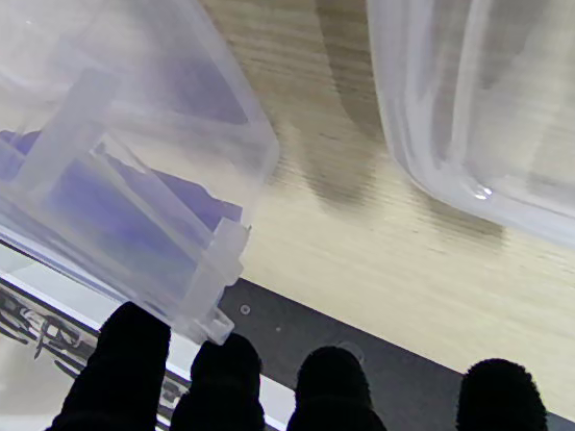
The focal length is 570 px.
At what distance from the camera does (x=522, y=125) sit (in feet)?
0.404

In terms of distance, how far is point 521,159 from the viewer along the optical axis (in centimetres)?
13.3

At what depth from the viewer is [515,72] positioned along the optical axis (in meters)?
0.110

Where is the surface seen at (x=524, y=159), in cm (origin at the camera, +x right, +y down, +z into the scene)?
(4.8, -1.2, 13.3)

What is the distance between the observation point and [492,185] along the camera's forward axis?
145 mm

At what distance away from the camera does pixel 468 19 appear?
0.336 ft

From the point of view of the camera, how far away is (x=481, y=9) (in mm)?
100

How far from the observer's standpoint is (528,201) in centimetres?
14.5

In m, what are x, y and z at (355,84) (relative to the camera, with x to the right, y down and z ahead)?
(0.015, -0.031, 0.140)

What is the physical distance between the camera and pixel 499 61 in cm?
10.9

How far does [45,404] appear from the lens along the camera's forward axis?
47.0 centimetres
